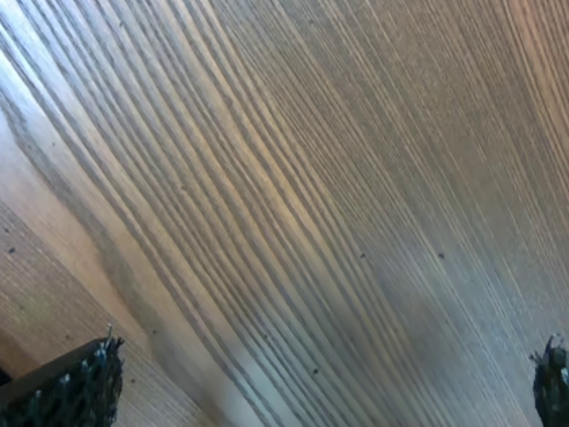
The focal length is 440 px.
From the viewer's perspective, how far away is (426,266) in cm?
25.5

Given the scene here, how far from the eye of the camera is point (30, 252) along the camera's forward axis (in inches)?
10.30

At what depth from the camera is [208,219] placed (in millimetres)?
249

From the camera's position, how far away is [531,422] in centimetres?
30.0

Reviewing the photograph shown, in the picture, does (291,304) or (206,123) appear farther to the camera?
(291,304)

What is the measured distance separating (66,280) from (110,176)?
7.2 centimetres

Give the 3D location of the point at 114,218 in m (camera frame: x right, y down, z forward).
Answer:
(-0.092, 0.003, 0.251)

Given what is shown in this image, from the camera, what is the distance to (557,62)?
208 mm

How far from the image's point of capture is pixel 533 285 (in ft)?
0.844

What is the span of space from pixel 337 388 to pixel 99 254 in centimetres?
17.1

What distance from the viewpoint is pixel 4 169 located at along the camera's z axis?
0.244 metres

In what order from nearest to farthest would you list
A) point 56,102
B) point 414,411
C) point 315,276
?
point 56,102 < point 315,276 < point 414,411

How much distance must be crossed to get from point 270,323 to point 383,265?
0.078 m

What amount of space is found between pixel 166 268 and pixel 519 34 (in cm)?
22.7

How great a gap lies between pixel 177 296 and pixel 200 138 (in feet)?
0.319

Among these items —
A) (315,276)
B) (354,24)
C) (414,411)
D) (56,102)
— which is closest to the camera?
(354,24)

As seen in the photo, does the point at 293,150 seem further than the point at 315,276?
No

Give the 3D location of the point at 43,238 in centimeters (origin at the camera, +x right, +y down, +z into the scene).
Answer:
(-13.2, 1.4, 25.8)

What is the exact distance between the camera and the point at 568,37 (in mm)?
204

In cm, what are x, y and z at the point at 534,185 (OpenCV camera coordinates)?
(14.2, -1.6, 23.3)

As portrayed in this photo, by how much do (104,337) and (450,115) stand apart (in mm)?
242

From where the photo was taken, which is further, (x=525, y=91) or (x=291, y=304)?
(x=291, y=304)

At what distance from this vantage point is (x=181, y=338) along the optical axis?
0.920 ft
